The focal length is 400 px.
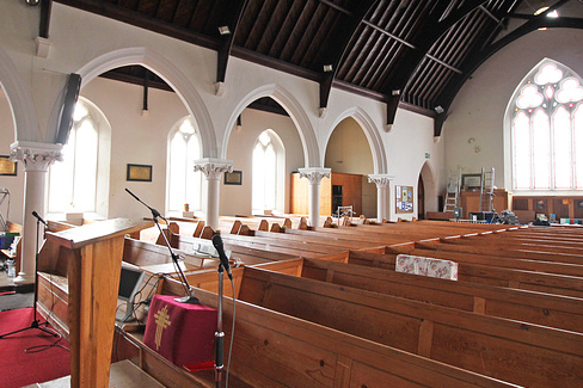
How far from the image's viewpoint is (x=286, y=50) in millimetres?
8641

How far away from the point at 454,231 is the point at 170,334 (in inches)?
222

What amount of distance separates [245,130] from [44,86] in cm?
668

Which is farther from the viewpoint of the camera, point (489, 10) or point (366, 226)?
point (489, 10)

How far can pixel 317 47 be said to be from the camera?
29.8 ft

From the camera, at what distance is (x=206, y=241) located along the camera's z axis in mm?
3212

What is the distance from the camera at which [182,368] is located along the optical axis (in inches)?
72.5

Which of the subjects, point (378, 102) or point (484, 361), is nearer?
point (484, 361)

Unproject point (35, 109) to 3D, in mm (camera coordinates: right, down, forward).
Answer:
(-3550, -1175, 5407)

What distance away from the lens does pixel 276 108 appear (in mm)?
12502

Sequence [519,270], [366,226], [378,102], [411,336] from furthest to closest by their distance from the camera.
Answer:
[378,102]
[366,226]
[519,270]
[411,336]

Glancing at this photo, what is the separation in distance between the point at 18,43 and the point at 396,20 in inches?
314

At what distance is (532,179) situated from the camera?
1287cm

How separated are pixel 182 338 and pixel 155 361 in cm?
39

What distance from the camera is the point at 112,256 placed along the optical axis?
5.09ft

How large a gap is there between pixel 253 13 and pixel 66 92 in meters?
3.75

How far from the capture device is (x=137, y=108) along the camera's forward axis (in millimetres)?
9523

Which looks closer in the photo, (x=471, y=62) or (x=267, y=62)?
(x=267, y=62)

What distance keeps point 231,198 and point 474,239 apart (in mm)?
7380

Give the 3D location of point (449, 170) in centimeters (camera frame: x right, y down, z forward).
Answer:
(547, -84, 1432)

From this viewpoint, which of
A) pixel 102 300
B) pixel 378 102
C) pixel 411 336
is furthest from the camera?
pixel 378 102

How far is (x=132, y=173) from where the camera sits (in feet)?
30.9

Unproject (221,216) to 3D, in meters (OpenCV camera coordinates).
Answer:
(-1.78, 0.57, 10.19)
